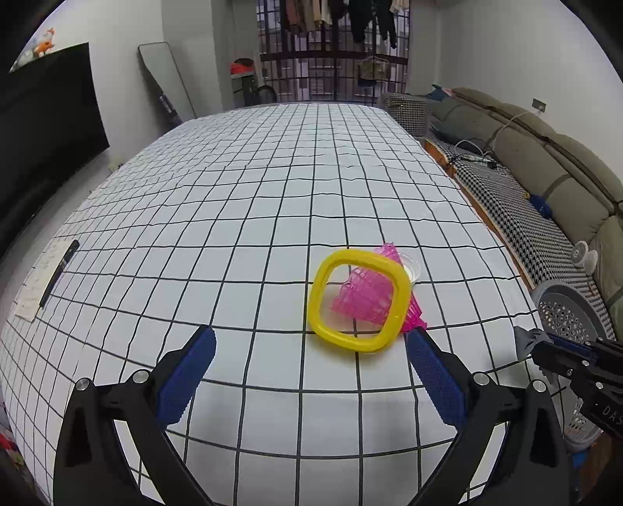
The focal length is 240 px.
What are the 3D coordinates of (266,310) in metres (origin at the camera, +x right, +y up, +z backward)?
(-0.037, -0.041, -0.189)

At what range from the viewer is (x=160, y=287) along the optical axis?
205 mm

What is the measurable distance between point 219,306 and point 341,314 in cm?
10.3

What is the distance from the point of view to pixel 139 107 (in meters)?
1.228

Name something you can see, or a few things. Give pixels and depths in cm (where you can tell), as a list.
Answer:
- basket [565, 311]
- paper strip [43, 277]
- pink shuttlecock [370, 296]: 17.2 cm
- rag [528, 339]
- sofa [545, 164]

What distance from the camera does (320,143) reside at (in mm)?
445

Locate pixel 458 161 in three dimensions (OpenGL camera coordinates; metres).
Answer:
(0.849, 0.575, -1.107)

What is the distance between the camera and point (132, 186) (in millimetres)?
388

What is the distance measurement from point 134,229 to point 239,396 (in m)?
0.286

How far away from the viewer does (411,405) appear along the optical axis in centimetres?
13.0

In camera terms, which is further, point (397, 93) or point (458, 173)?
point (397, 93)

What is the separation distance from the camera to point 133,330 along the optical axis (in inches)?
6.69

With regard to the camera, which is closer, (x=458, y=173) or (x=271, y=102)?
(x=458, y=173)

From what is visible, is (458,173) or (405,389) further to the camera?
(458,173)

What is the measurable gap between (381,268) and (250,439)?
0.142 meters

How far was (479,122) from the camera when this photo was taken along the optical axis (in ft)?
4.717

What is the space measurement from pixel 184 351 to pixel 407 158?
0.457m

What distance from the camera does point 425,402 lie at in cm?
13.0
